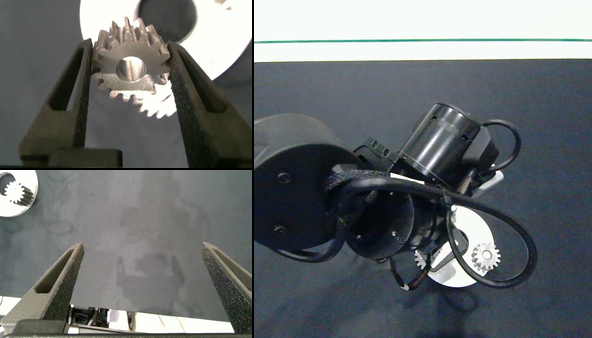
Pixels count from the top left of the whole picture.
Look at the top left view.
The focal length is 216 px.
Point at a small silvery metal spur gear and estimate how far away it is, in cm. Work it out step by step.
Pixel: (129, 67)
Endpoints: (92, 59), (167, 59)
Size in pixels = 167 - 92 = 75 px
Physical size ~ 3.7 cm
Depth = focal length * physical size / size in pixels = 216 * 3.7 / 75 = 10.7 cm
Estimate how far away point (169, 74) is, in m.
0.112
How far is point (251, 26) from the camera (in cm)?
16.2
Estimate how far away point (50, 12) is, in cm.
18.8
